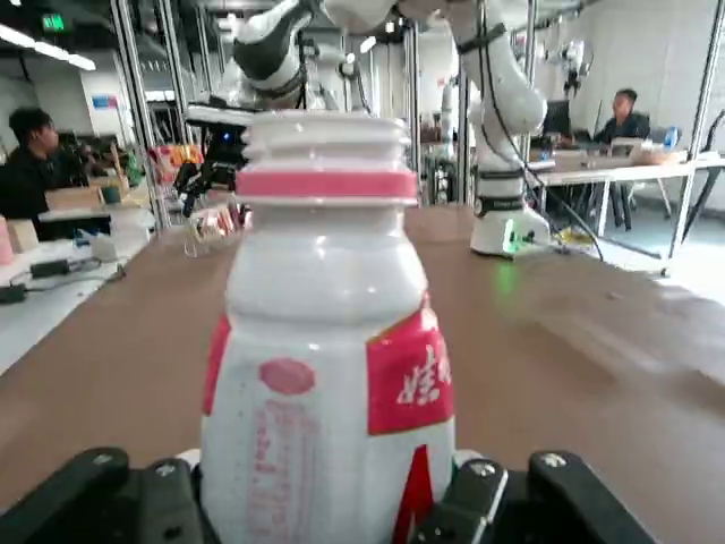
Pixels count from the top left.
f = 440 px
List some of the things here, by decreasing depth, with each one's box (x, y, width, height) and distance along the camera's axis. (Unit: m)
1. cardboard box: [45, 187, 59, 24], 2.219 m
2. cardboard box: [7, 220, 32, 34], 1.465 m
3. black power adapter: [29, 260, 41, 19], 1.180 m
4. black power adapter: [0, 283, 27, 22], 0.992 m

